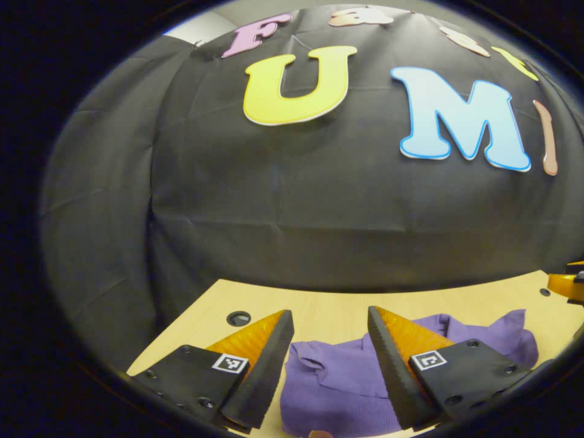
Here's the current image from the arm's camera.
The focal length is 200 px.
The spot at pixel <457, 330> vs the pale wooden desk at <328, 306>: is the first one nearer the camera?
Yes
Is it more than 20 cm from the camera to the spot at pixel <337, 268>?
Yes
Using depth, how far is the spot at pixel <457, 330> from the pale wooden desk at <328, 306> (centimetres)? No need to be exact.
That's roughly 32 cm.
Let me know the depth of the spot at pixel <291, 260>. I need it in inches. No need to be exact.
Its depth is about 21 in.
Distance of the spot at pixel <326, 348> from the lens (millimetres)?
I'd estimate 299 mm.
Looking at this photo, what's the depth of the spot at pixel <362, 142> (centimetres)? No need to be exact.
Around 41 cm.
